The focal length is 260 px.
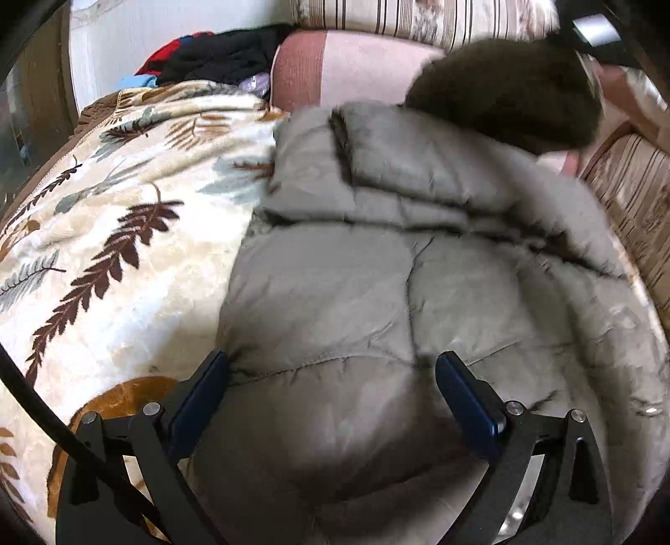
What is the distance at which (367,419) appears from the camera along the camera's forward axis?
0.090 metres

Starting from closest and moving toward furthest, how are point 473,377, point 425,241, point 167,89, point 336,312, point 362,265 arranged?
point 473,377 → point 336,312 → point 362,265 → point 425,241 → point 167,89

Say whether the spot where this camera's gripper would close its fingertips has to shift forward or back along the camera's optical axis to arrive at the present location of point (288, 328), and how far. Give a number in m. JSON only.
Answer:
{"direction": "back", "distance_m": 0.021}

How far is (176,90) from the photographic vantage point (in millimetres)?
342

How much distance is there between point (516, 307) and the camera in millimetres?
136

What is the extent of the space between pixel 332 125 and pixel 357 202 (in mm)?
97

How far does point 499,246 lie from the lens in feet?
0.586

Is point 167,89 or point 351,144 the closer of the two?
point 351,144

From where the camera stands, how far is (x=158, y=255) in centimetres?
15.7

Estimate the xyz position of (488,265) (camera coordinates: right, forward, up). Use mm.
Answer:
(106, 155, 10)

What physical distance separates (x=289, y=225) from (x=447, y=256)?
3.97 inches

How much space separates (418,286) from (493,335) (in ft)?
0.168

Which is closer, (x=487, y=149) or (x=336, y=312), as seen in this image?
(x=336, y=312)

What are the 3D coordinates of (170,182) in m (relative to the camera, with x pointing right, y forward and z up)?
(-0.165, 0.209, 0.099)

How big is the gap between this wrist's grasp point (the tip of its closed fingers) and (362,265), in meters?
0.046

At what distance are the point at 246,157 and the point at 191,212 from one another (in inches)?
4.68

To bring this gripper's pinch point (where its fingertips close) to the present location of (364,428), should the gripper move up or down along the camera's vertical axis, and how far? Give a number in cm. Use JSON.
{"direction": "down", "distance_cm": 2.2}

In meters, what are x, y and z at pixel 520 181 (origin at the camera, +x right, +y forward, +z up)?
(0.143, 0.149, 0.076)

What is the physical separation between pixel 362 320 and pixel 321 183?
89mm

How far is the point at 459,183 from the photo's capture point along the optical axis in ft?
0.479

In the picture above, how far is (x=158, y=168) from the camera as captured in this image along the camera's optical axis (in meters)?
0.228

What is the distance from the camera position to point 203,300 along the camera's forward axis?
0.484 ft

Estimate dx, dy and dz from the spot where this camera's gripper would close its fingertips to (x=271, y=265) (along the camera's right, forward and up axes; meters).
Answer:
(-0.032, 0.002, 0.043)

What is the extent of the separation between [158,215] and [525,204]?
300 mm

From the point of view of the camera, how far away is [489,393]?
0.239 ft

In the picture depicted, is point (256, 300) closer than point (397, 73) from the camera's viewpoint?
Yes

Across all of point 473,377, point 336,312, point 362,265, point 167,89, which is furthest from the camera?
point 167,89
